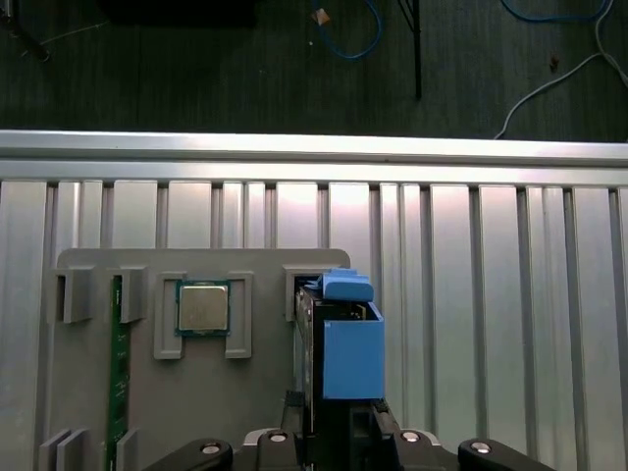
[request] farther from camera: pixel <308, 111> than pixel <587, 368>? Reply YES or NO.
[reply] YES
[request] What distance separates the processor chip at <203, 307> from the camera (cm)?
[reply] 26.1cm
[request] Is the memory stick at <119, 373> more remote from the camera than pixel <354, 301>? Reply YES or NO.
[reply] YES
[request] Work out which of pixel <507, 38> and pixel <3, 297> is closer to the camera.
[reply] pixel <3, 297>
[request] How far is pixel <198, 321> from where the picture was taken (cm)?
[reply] 26.0cm
